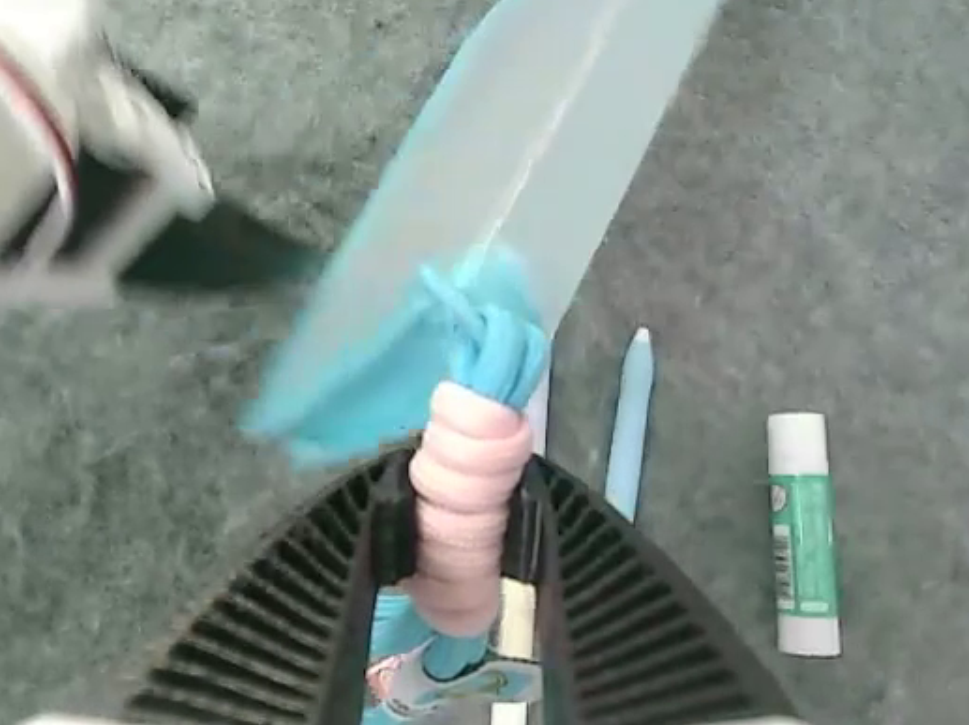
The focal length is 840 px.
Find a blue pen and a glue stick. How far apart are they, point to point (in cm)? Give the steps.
Blue pen: at (628, 424), depth ~ 29.6 cm
Glue stick: at (803, 534), depth ~ 28.8 cm
Difference across the image ~ 6.9 cm
Depth difference = 29.6 - 28.8 = 0.8 cm
Straight-line distance = sqrt(difference across the image**2 + depth difference**2) = sqrt(6.9**2 + 0.8**2) = 6.9 cm
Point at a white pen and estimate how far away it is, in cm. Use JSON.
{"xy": [506, 718], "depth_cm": 26.5}
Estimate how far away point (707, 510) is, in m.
0.301
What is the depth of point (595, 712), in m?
0.083
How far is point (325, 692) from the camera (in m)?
0.084
